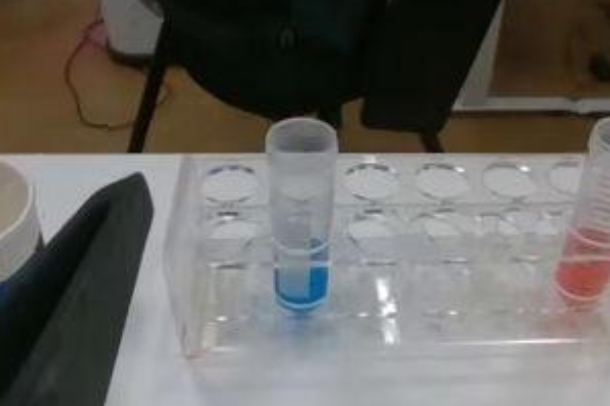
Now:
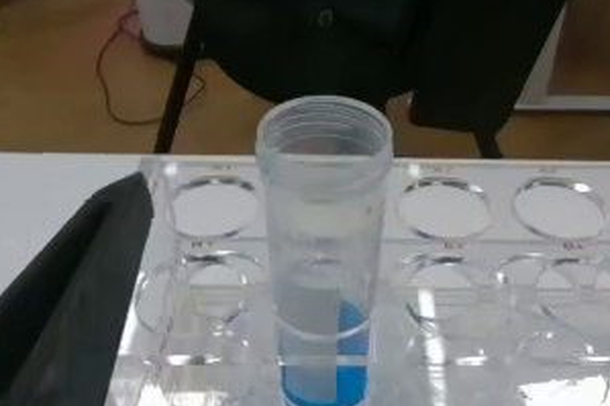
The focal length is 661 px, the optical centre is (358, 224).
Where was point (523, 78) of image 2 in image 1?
[457, 87]
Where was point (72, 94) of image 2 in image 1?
[43, 101]
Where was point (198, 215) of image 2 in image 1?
[220, 189]
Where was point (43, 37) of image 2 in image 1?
[11, 46]
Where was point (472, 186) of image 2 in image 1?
[388, 171]
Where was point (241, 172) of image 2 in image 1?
[247, 162]
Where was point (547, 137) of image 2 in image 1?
[489, 136]
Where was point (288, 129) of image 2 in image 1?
[281, 139]
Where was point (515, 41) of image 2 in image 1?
[449, 55]
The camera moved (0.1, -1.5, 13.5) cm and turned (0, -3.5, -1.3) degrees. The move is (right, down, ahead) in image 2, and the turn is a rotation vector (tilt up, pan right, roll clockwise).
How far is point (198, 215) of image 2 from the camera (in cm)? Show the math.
Same point in image 1: (220, 189)
Lens distortion: small
Without the rotation = (220, 189) rotated by (0, 3.5, 1.3) degrees = (262, 187)
Disparity in x = 262 − 198 = 64 px
Pixels from centre = 262 − 358 = -96 px
Depth = (focal length × move right − pixels from centre × move ahead) ÷ disparity = (661 × 0.1 − (-96) × 13.5) ÷ 64 = (66.1 − (-1296)) ÷ 64 = 1362.1 ÷ 64 = 21.3 cm
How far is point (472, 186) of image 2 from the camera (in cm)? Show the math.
Same point in image 1: (388, 171)
Lens distortion: small
Without the rotation = (388, 171) rotated by (0, 3.5, 1.3) degrees = (430, 172)
Disparity in x = 430 − 472 = -42 px
Pixels from centre = 430 − 358 = 72 px
Depth = (focal length × move right − pixels from centre × move ahead) ÷ disparity = (661 × 0.1 − 72 × 13.5) ÷ (-42) = (66.1 − 972) ÷ (-42) = -905.9 ÷ (-42) = 21.6 cm
